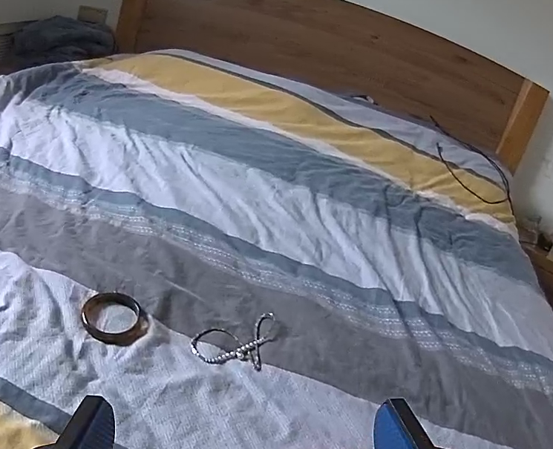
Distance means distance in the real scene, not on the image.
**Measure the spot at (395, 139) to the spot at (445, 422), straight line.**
roughly 115.4 cm

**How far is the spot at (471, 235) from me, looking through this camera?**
Its depth is about 116.1 cm.

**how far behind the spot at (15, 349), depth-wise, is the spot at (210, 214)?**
Roughly 37.9 cm.

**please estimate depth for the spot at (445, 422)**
The spot at (445, 422) sits about 49.8 cm away.

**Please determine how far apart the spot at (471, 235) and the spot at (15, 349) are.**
Roughly 110.3 cm in a straight line.

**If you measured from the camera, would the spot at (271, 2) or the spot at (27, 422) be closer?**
The spot at (27, 422) is in front.

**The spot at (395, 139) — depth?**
Close to 150.6 cm.

